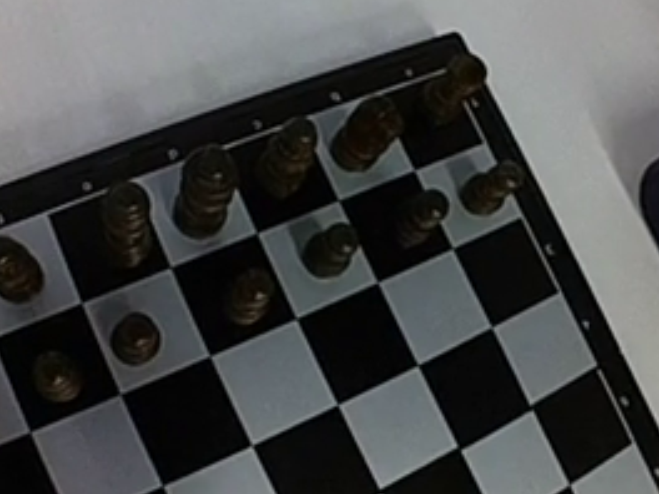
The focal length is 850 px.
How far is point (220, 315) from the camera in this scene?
0.277 meters

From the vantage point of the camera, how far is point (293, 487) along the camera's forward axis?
269mm

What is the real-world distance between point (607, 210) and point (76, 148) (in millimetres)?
213

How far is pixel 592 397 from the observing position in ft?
0.992

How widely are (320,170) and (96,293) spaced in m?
0.089

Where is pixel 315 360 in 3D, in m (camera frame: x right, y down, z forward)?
(-0.005, 0.038, 0.281)

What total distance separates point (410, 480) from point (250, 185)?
0.114 meters

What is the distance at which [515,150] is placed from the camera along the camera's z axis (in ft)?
1.053

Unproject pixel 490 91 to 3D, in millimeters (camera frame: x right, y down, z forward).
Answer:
(63, -61, 325)

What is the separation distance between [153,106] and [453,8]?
13.4 cm

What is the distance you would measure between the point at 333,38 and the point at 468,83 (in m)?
0.067

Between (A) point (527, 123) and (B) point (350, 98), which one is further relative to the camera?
(A) point (527, 123)

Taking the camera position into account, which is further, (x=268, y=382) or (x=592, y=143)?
(x=592, y=143)

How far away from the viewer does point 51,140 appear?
0.962 feet

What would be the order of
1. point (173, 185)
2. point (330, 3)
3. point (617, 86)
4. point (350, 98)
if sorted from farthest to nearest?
point (617, 86) > point (330, 3) > point (350, 98) > point (173, 185)

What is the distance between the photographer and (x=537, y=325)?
0.996 ft

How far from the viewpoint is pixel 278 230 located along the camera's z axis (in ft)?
0.947

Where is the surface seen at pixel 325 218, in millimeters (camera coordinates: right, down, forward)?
(-1, -10, 294)

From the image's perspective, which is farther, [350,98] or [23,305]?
[350,98]

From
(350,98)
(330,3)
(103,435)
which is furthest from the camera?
(330,3)

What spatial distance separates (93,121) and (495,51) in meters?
0.168

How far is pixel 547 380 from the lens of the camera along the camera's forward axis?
11.78 inches

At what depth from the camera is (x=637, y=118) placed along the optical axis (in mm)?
358
